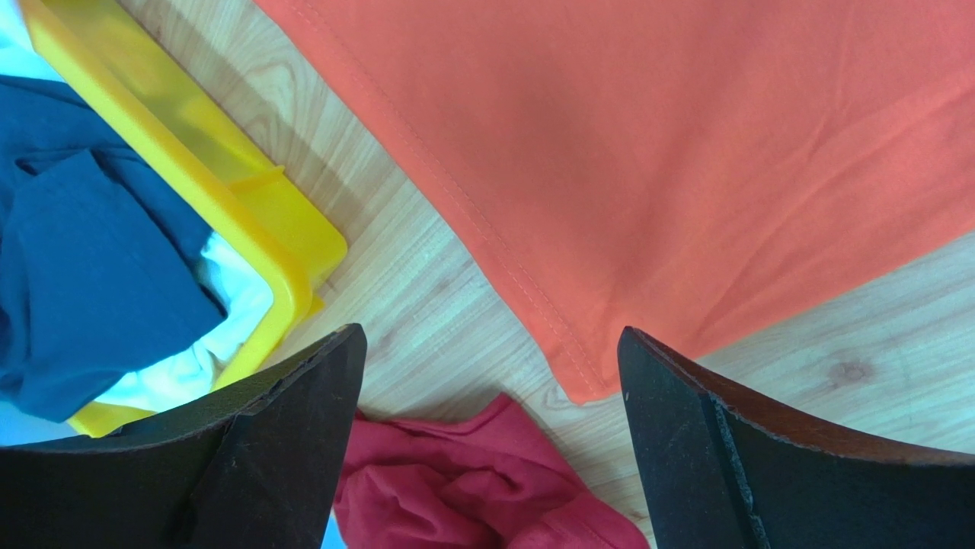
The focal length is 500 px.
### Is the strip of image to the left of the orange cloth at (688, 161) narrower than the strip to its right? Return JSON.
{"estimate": "no"}

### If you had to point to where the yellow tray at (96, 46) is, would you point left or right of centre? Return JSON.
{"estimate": "left"}

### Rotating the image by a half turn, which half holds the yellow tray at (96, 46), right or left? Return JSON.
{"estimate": "right"}

